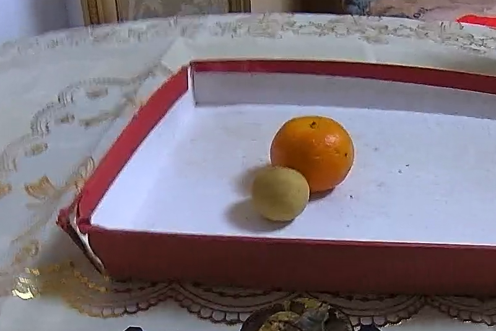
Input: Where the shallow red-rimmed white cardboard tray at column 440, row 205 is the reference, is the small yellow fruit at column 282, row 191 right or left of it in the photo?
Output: Left.
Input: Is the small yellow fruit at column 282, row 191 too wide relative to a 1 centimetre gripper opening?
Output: Yes.
